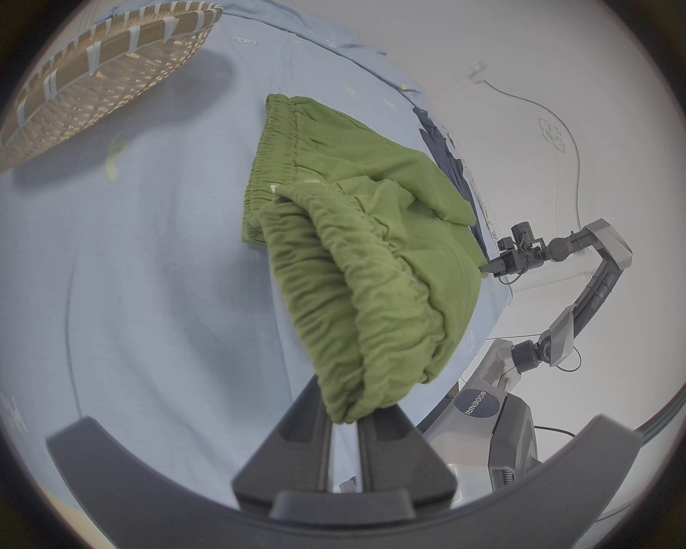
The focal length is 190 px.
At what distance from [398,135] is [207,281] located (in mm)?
452

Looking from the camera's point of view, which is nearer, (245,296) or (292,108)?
(245,296)

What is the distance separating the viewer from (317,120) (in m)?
0.177

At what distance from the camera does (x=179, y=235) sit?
8.9 cm

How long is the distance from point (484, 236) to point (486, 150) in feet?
1.867

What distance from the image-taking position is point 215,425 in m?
0.072

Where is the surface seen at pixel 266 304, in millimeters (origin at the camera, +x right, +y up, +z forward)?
(-50, -20, 114)

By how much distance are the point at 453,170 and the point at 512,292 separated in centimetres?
65.4

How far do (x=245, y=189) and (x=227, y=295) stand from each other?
0.081 m

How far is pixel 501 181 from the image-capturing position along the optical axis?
0.715m

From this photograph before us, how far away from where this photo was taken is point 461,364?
258 millimetres

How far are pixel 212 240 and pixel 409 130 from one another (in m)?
0.563

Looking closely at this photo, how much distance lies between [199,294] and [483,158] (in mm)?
1278

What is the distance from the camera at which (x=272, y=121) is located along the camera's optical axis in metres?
0.139

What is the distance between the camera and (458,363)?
252mm

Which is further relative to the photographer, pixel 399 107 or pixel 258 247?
pixel 399 107

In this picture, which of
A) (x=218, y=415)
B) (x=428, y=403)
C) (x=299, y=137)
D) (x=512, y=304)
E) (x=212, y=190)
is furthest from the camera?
(x=512, y=304)

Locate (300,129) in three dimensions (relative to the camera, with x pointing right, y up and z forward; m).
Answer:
(-0.044, 0.146, 0.155)

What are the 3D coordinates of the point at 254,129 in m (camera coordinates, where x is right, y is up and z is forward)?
(-0.084, 0.137, 0.137)

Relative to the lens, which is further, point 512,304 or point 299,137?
point 512,304

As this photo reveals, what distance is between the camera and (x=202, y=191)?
10.3 cm

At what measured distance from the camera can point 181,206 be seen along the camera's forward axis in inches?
3.64

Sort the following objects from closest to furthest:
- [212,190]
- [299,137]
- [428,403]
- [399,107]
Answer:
[212,190] → [299,137] → [428,403] → [399,107]
